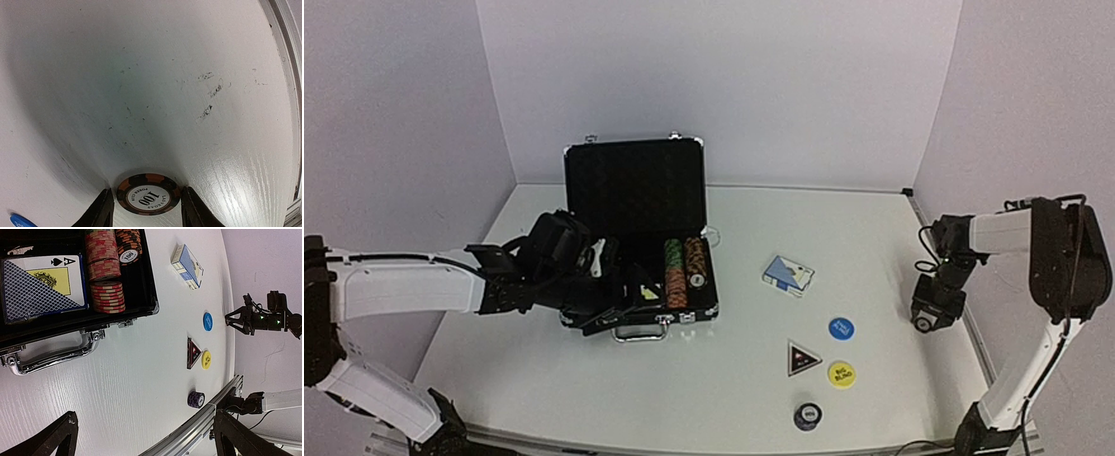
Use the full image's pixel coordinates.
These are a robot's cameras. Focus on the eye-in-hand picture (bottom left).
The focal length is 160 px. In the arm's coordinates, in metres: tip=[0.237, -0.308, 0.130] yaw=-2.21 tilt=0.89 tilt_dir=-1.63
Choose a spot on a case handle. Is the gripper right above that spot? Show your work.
Case handle: pixel (57, 359)
Spot straight below the gripper: (73, 382)
Error right in the picture ≈ -0.020 m
Error up in the picture ≈ 0.031 m
Picture right, in the arm's axes = (cos(yaw), sin(yaw)) = (cos(-2.21), sin(-2.21)) = (-0.597, -0.803)
Picture up, in the arm's axes = (-sin(yaw), cos(yaw)) = (0.803, -0.597)
Move = error right × picture right + error up × picture up = -0.020 × (-0.597, -0.803) + 0.031 × (0.803, -0.597) = (0.037, -0.002) m
Target = tip + move = (0.237, -0.308) + (0.037, -0.002) = (0.274, -0.310) m
Length of the move = √(0.037² + (-0.002)²) = 0.037 m
Lined up (within 0.02 m)? 0.037 ≥ 0.02, so no
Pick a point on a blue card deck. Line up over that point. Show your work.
Blue card deck: pixel (43, 285)
Spot straight below the gripper: (73, 382)
Error right in the picture ≈ -0.044 m
Error up in the picture ≈ 0.107 m
Picture right, in the arm's axes = (cos(yaw), sin(yaw)) = (cos(-2.21), sin(-2.21)) = (-0.597, -0.803)
Picture up, in the arm's axes = (-sin(yaw), cos(yaw)) = (0.803, -0.597)
Move = error right × picture right + error up × picture up = -0.044 × (-0.597, -0.803) + 0.107 × (0.803, -0.597) = (0.112, -0.029) m
Target = tip + move = (0.237, -0.308) + (0.112, -0.029) = (0.349, -0.337) m
Length of the move = √(0.112² + (-0.029)²) = 0.116 m
Lined up to begin with (within 0.02 m)? 0.116 ≥ 0.02, so no
